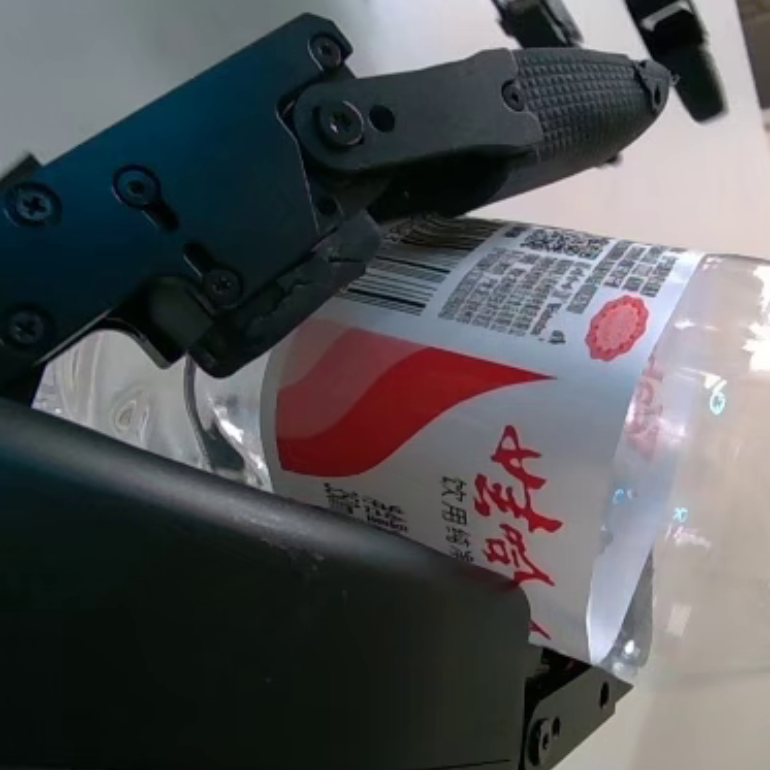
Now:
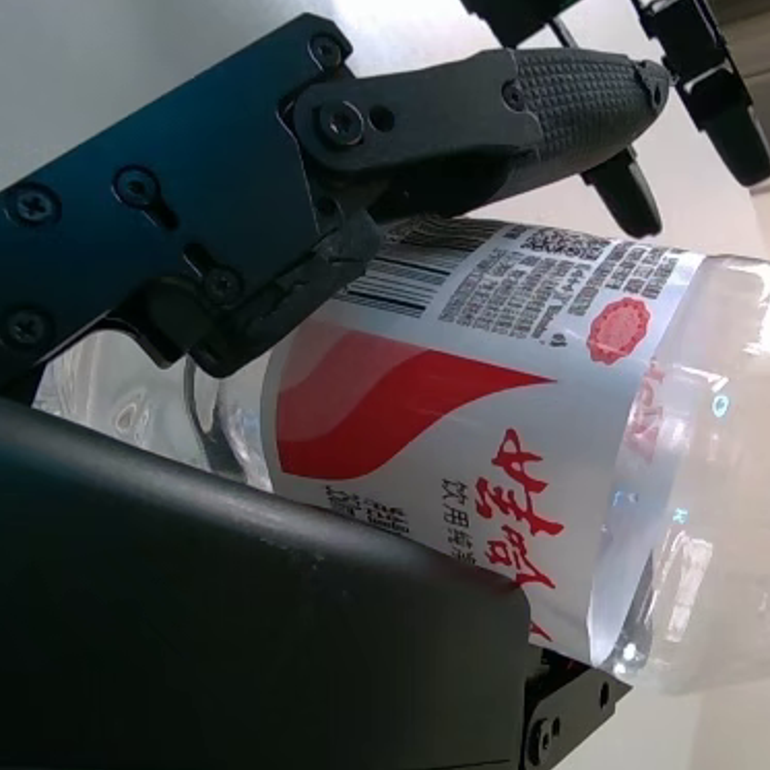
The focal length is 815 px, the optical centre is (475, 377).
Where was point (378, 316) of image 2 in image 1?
moved
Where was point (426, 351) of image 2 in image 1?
moved
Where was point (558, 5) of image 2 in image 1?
out of view
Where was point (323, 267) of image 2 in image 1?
on the gripper
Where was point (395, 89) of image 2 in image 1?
on the gripper
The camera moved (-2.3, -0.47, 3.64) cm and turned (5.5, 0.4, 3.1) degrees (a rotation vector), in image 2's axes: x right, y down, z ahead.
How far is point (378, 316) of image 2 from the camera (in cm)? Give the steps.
Same point in image 1: it moved, so can't triangulate
Depth ~ 9.9 cm
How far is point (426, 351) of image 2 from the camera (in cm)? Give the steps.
Same point in image 1: it moved, so can't triangulate
Depth ~ 9.5 cm
